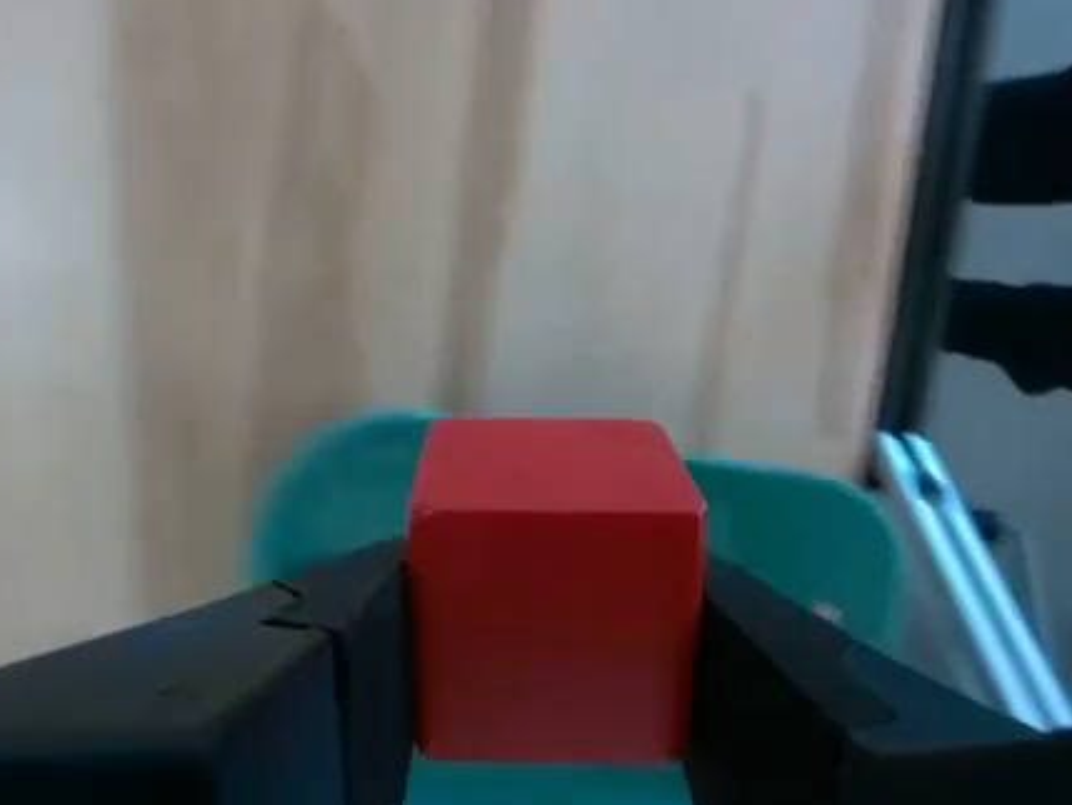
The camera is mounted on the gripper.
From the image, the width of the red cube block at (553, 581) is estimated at three centimetres.
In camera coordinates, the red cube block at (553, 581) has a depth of eight centimetres.
